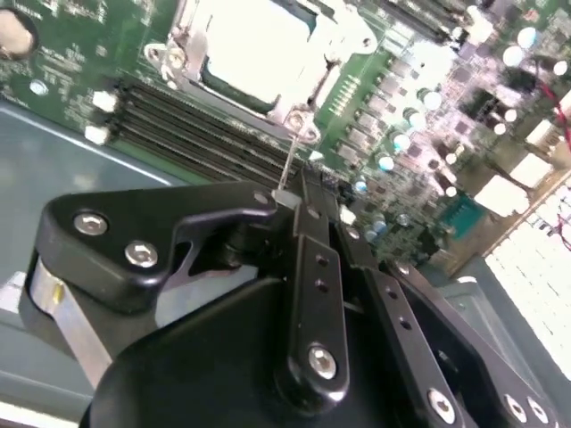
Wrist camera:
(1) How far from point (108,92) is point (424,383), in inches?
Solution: 7.4 inches
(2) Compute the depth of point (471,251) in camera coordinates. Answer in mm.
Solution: 211 millimetres
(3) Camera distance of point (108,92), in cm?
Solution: 17.9 centimetres
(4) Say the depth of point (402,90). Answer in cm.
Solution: 18.7 centimetres
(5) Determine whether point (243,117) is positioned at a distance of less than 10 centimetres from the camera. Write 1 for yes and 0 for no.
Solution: 0
